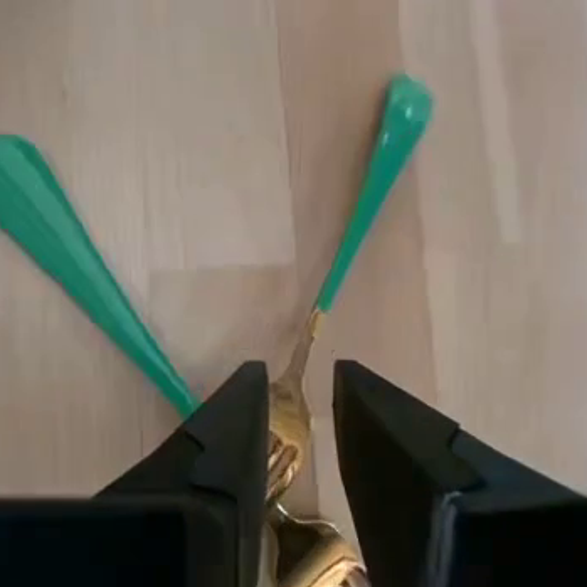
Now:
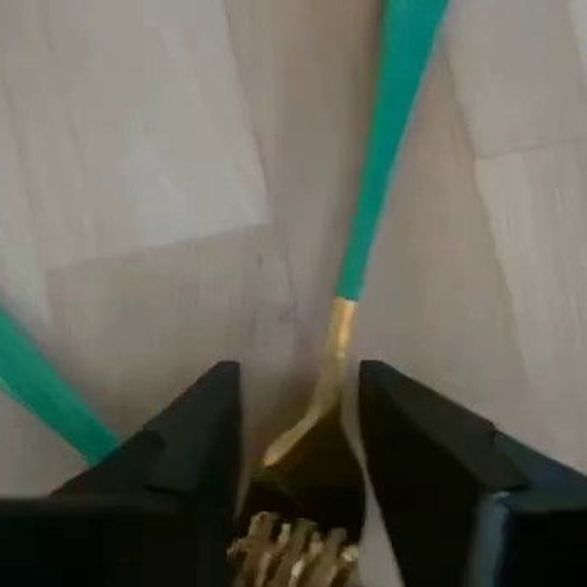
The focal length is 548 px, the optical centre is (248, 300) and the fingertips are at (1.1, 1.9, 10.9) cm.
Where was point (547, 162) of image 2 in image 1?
[467, 257]
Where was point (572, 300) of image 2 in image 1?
[471, 344]
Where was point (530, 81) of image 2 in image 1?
[463, 207]
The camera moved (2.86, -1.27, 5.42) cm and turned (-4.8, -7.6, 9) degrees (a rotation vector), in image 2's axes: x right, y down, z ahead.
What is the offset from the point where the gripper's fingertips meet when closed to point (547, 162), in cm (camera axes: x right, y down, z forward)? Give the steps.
Match in image 1: (467, 257)
Lens distortion: small
With the camera's turn undone = (467, 257) rotated by (4.8, 7.6, -9) degrees = (546, 164)
Shift in y = 164 - 162 = 2 px, too small to triangulate
Depth by eye ≈ 12.2 cm
Right of the camera = (x - centre x) · depth / focal length = (547 - 248) · 12.2 / 548 = 6.7 cm
Down from the camera = (y - centre y) · depth / focal length = (162 - 300) · 12.2 / 548 = -3.1 cm
Offset = (right, down, depth) - fingertips = (6.7, -3.1, 12.2) - (1.1, 1.9, 10.9) = (5.6, -5.0, 1.3) cm
Between the fingers? no
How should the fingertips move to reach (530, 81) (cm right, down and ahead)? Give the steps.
Match in image 1: (463, 207)
Lens distortion: small, but there's too little parallax to triangulate reliably
Depth by eye ≈ 12.3 cm
Right of the camera = (x - centre x) · depth / focal length = (530 - 248) · 12.3 / 548 = 6.3 cm
Down from the camera = (y - centre y) · depth / focal length = (81 - 300) · 12.3 / 548 = -4.9 cm
Offset = (right, down, depth) - fingertips = (6.3, -4.9, 12.3) - (1.1, 1.9, 10.9) = (5.2, -6.8, 1.4) cm
Between the fingers? no
